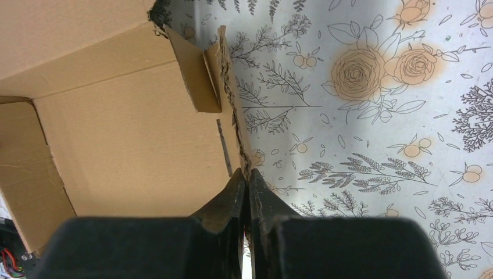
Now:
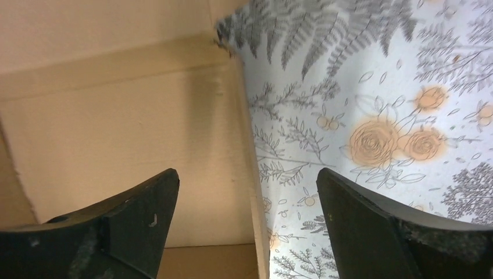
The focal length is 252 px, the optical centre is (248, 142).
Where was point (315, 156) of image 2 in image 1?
[298, 98]
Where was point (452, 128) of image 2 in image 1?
[448, 39]
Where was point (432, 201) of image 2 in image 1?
[440, 131]
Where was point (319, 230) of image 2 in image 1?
[317, 179]
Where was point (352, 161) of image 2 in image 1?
[337, 97]
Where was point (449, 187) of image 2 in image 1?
[459, 111]
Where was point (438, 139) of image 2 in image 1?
[433, 56]
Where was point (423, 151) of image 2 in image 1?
[417, 73]
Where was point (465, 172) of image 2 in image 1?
[475, 90]
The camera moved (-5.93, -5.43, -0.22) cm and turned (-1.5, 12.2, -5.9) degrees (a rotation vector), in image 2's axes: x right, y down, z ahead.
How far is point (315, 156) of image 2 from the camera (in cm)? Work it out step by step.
In image 1: (298, 98)
Lens distortion: small
With the camera's turn undone = (298, 98) rotated by (1.5, -12.2, 5.9) degrees = (248, 95)
Shift in x = 248 - 315 = -67 px
Pixels from centre = 248 - 248 = 0 px
Depth = (focal length × move right - pixels from centre × move ahead) / shift = (252 × (-5.93) - 0 × (-0.22)) / (-67) = (-1494.36 - 0) / (-67) = -1494.36 / (-67) = 22.3 cm
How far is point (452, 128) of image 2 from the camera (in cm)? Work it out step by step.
In image 1: (448, 39)
Lens distortion: small
With the camera's turn undone = (448, 39) rotated by (1.5, -12.2, 5.9) degrees = (382, 61)
Shift in x = 382 - 452 = -70 px
Pixels from centre = 382 - 248 = 134 px
Depth = (focal length × move right - pixels from centre × move ahead) / shift = (252 × (-5.93) - 134 × (-0.22)) / (-70) = (-1494.36 - (-29.48)) / (-70) = -1464.88 / (-70) = 20.9 cm
